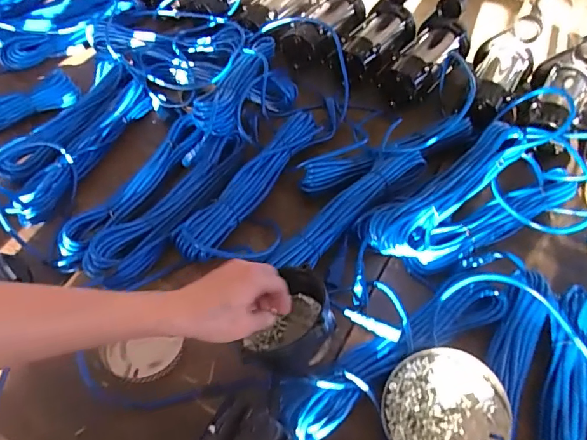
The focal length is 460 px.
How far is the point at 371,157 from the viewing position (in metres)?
0.80

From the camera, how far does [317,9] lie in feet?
3.52

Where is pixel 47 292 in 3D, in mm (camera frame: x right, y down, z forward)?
(-202, 59, 375)

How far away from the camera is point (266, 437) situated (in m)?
0.48

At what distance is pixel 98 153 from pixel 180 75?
27.9 centimetres

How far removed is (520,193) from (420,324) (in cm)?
31.0

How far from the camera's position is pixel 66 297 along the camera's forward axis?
37.9 centimetres

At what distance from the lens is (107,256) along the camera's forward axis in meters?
0.64

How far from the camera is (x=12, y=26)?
0.99 metres

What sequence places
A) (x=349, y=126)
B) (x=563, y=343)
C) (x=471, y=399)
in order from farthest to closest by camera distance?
(x=349, y=126)
(x=563, y=343)
(x=471, y=399)

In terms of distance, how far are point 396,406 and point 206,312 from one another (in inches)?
10.50

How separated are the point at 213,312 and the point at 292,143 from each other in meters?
0.45

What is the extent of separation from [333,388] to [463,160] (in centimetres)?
44.2

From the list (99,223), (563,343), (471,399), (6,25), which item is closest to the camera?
(471,399)

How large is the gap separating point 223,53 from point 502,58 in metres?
0.61

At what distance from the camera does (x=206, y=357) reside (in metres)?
0.60

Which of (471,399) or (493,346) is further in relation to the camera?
(493,346)

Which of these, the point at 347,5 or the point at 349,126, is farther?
the point at 347,5

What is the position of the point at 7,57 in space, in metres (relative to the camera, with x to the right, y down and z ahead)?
(-0.610, -0.347, 0.950)

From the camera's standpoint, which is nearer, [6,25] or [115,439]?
[115,439]

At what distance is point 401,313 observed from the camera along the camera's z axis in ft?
1.96

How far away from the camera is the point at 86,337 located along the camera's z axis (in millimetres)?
381

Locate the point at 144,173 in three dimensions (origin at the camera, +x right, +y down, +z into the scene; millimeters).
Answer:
(-249, -78, 756)
